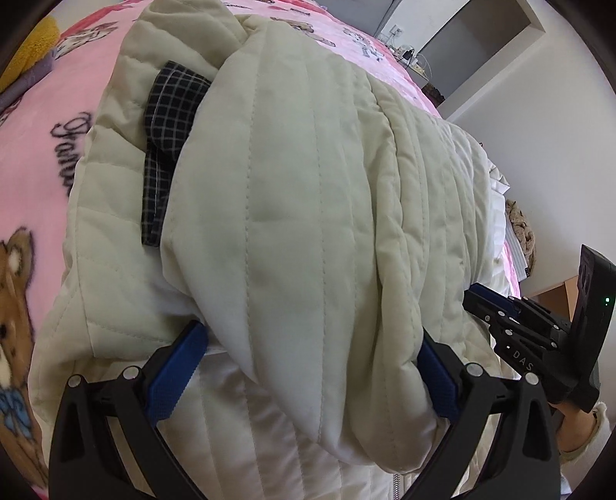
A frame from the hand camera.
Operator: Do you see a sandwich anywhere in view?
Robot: No, there is no sandwich in view.
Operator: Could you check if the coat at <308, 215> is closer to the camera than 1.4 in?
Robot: nope
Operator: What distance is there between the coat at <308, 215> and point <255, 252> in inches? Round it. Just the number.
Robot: 1
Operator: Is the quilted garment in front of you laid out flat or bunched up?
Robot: Bunched up and partly folded
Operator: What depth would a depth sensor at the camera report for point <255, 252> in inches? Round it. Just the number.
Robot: 3
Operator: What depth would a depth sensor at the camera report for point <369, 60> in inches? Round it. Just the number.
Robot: 20
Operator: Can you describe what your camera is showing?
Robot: A cream quilted garment lies partly folded over a pink patterned blanket, with a black gripper with blue pads at the garment and a hand near another black device on the right.
